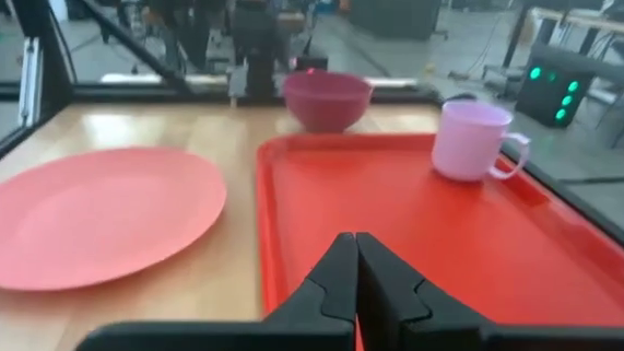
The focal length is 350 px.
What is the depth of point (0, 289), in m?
0.292
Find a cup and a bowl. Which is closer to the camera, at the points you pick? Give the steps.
Cup: at (470, 138), depth ≈ 45.4 cm
Bowl: at (325, 100), depth ≈ 54.4 cm
Depths: 45.4 < 54.4
Closer: cup
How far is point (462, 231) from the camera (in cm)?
39.8
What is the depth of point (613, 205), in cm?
246.3
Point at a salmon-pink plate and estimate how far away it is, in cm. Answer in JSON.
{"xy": [98, 212], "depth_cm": 38.3}
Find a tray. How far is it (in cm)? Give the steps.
Position in the image: (490, 236)
Edge pixels: (258, 217), (607, 237)
Size in the image = √((607 - 258)² + (237 - 217)²) = 350 px
Real size ≈ 36.9 cm
Distance = focal length × real size / size in the image = 350 × 36.9 / 350 = 36.9 cm
